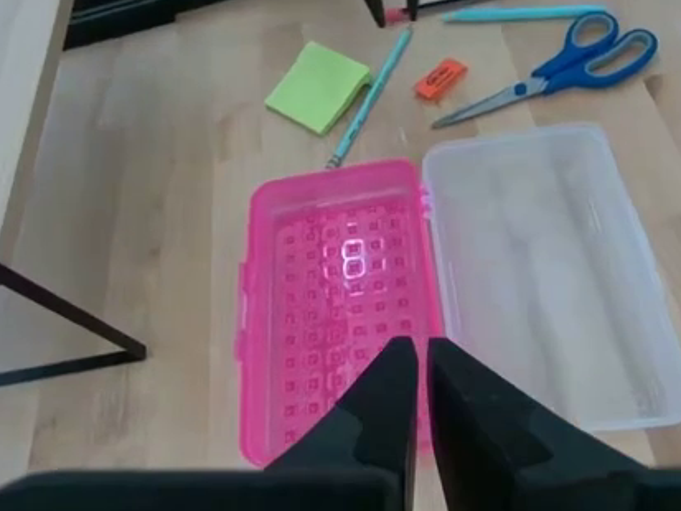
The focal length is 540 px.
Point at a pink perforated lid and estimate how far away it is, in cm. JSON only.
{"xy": [333, 304], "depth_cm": 39.2}
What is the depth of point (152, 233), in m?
0.463
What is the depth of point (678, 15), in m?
0.460
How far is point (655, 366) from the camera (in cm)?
32.7
